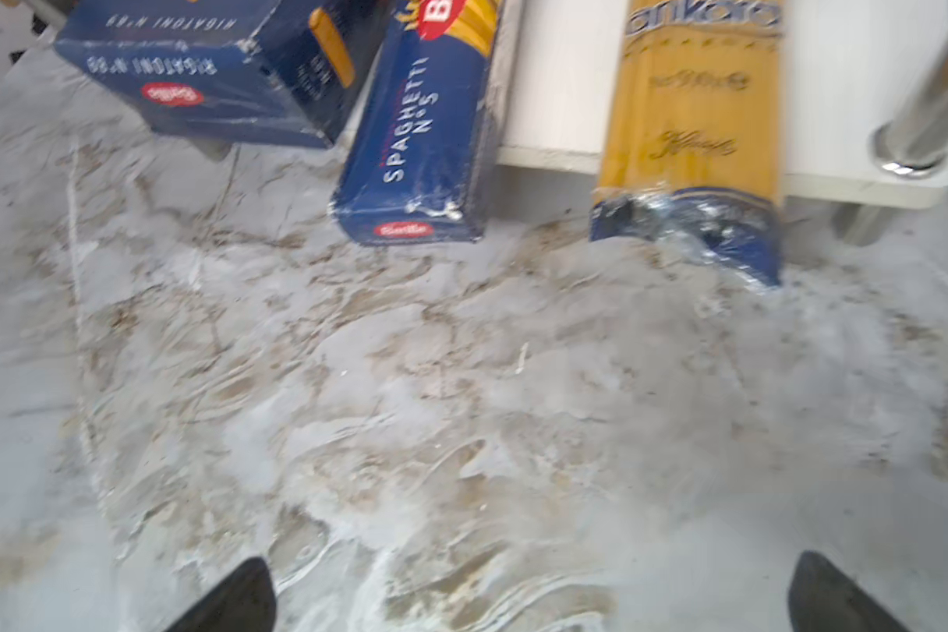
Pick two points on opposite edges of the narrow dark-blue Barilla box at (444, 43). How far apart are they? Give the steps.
Physical span ≈ 7.1 cm
Edge pixels: (388, 34), (513, 56)
Span in the image = √((513 − 388)² + (56 − 34)²) = 127 px
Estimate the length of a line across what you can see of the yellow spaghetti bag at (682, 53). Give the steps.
Physical span ≈ 7.3 cm
Edge pixels: (622, 52), (778, 56)
Span in the image = √((778 − 622)² + (56 − 52)²) = 156 px
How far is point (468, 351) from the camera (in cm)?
30.7
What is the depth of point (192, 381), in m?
0.33
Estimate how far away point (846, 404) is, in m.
0.26
